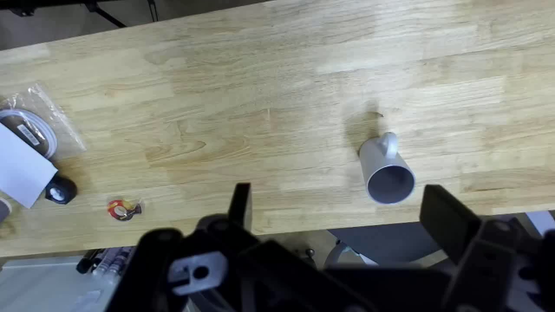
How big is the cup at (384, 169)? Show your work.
Actual size ≈ 13.5 cm
Opposite edges: (372, 138), (397, 202)
Size in pixels = √((397 - 372)² + (202 - 138)²) = 69 px
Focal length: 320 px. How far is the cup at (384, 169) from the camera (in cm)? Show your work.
Depth = focal length · actual size / size in pixels = 320 · 13.5 / 69 = 62.6 cm
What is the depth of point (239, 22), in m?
0.566
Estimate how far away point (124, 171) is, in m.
0.733
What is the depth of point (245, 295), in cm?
9.8
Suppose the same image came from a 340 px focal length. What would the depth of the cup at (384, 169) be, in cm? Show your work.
Depth = focal length · actual size / size in pixels = 340 · 13.5 / 69 = 66.5 cm
